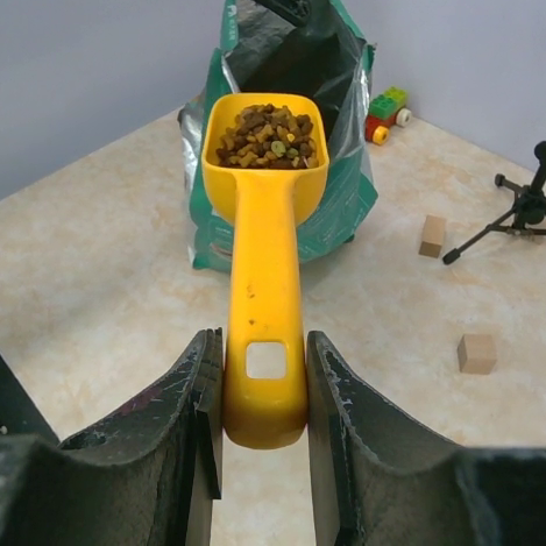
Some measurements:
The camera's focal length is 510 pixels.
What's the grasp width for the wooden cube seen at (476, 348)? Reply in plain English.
From the image, the width of the wooden cube seen at (476, 348) is estimated at 3.7 centimeters.

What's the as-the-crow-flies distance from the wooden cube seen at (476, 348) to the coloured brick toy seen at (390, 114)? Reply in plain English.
As the crow flies, the wooden cube seen at (476, 348) to the coloured brick toy seen at (390, 114) is 43.0 centimeters.

